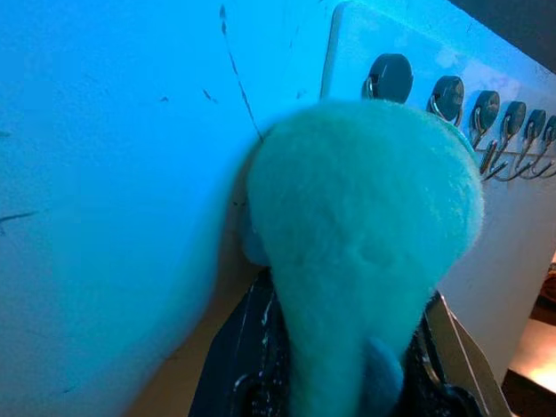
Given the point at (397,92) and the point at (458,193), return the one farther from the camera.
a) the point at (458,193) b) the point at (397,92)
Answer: b
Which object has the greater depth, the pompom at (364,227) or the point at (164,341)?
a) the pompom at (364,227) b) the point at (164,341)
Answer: b
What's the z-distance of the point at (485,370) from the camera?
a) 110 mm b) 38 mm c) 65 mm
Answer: c
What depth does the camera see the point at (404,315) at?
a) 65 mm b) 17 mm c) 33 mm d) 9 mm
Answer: a
